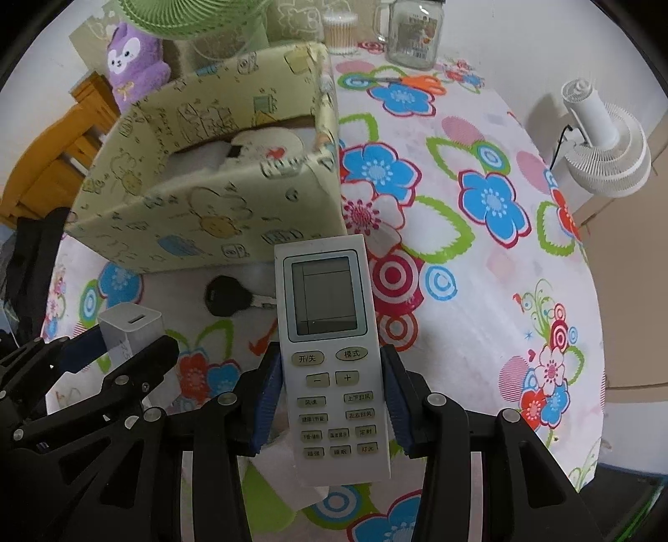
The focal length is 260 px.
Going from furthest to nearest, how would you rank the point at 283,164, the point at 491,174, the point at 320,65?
the point at 491,174 > the point at 320,65 > the point at 283,164

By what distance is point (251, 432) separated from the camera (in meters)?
0.065

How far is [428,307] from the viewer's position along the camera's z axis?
17.3cm

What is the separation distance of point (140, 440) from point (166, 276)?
0.177m

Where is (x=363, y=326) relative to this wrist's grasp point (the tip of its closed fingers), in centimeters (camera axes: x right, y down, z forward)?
(1.3, -1.9, -2.0)

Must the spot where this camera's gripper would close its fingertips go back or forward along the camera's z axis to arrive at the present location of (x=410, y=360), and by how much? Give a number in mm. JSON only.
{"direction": "forward", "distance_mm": 34}

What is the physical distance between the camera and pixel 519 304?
16.7cm

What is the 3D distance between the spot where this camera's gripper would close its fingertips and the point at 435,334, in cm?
8.0

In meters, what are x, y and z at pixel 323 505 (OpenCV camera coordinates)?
(-0.006, 0.160, 0.136)

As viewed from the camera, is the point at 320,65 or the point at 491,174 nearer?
the point at 320,65

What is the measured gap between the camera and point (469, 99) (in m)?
0.244

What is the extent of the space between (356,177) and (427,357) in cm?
15.5

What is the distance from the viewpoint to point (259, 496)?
0.130 m

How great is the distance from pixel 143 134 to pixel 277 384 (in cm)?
25.9

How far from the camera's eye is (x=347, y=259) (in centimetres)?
11.7

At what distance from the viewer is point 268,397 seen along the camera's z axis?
3.33 inches

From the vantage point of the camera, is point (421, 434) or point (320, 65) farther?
point (320, 65)

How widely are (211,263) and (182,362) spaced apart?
0.082m

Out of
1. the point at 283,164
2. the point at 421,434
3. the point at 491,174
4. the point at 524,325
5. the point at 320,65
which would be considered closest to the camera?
the point at 421,434

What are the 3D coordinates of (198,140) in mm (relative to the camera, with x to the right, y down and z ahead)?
(-139, -151, 211)

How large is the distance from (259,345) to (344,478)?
0.107 m

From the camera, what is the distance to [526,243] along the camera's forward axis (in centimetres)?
18.1

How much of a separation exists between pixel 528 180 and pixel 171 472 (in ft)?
1.136

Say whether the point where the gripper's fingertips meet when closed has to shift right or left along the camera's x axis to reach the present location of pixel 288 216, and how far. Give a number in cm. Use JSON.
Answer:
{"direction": "left", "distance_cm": 2.2}

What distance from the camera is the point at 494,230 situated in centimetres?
18.6

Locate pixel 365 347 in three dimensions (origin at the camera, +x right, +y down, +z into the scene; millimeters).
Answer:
(14, 26, 107)

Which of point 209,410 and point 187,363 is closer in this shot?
point 209,410
